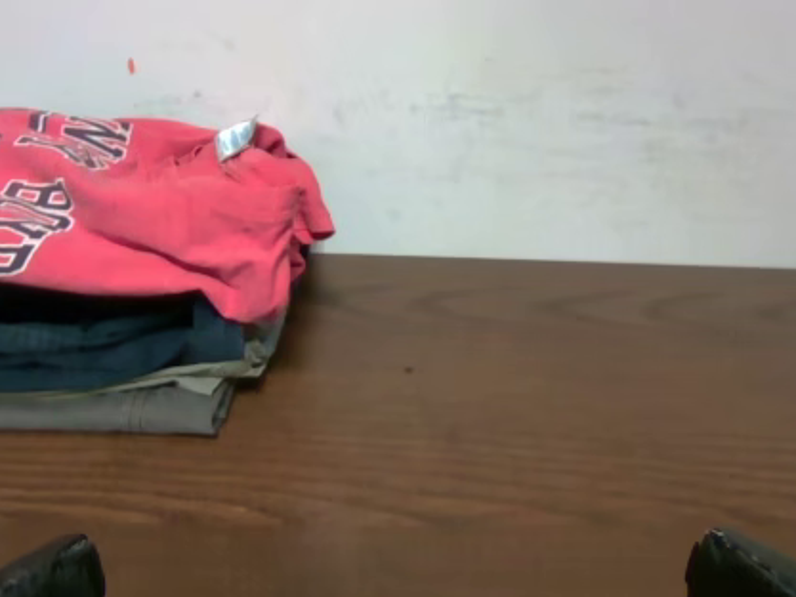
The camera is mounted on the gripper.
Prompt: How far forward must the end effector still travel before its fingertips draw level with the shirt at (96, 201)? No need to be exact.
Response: 0.29 m.

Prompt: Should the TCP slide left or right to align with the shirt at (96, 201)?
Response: Left.

